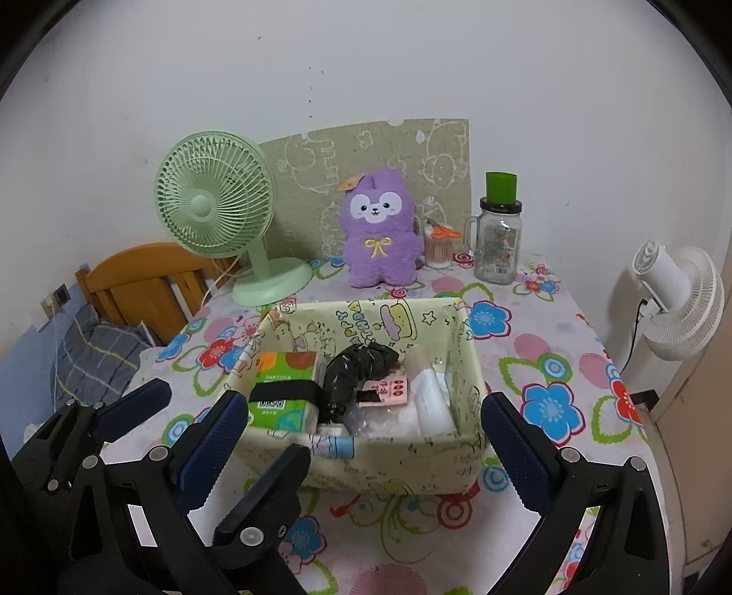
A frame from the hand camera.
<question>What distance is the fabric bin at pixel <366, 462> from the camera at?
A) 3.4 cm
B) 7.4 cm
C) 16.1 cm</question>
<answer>C)</answer>
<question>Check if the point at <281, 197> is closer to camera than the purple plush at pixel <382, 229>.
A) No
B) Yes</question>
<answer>A)</answer>
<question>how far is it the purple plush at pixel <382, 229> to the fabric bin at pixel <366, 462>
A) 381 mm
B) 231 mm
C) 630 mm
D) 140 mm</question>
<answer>A)</answer>
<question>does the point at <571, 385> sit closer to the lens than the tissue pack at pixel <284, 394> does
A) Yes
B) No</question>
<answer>B)</answer>
